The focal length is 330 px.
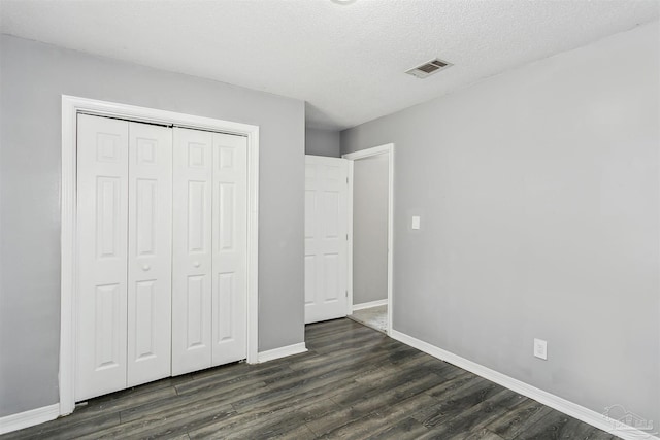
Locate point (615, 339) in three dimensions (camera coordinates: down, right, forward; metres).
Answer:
(0.75, 1.78, 2.07)

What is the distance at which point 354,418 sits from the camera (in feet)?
7.18

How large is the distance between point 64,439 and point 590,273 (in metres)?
3.45

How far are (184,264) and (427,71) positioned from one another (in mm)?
2507

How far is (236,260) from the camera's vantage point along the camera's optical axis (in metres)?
2.98

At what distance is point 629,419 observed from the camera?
198 centimetres

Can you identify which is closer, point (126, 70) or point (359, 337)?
point (126, 70)

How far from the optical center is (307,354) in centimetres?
319

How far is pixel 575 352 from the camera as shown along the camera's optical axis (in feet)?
7.32

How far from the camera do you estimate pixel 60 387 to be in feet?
7.27

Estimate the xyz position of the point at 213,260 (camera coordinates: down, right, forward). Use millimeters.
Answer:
(350, -1009, 2875)

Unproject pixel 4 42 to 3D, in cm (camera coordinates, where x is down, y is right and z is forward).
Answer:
(-112, -206, 209)

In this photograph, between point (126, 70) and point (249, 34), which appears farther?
point (126, 70)

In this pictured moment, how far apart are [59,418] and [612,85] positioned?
4.16m

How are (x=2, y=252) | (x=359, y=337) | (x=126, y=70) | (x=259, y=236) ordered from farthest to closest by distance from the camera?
(x=359, y=337) > (x=259, y=236) > (x=126, y=70) > (x=2, y=252)

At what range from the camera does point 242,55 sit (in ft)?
7.72

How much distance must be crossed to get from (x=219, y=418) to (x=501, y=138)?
2934 millimetres

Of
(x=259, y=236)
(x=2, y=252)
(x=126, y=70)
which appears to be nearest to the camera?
(x=2, y=252)

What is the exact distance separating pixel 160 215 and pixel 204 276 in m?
0.62

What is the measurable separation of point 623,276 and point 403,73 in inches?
80.2

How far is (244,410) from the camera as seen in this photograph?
7.45 feet

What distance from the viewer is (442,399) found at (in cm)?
242

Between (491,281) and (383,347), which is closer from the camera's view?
(491,281)
